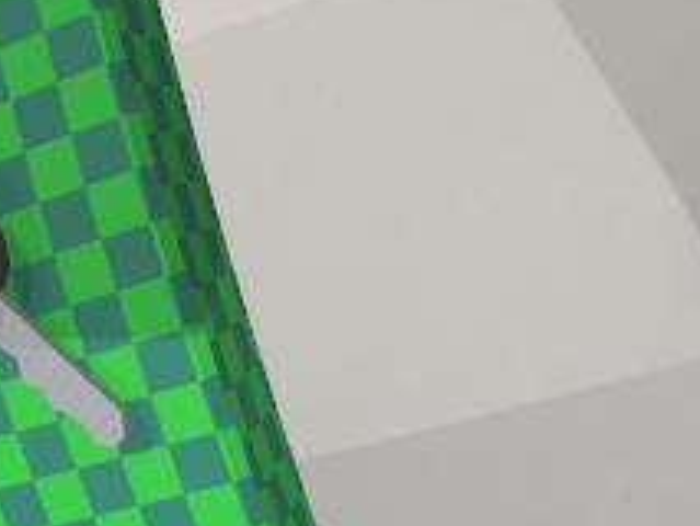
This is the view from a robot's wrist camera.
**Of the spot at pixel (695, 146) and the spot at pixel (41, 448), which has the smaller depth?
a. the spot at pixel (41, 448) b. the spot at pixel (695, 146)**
a

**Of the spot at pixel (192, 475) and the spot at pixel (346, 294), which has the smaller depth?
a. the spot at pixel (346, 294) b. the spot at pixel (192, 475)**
b

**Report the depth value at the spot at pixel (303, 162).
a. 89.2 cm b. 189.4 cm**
a

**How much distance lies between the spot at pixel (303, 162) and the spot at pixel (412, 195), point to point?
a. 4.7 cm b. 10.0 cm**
b

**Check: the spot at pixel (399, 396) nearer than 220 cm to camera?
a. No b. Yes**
b

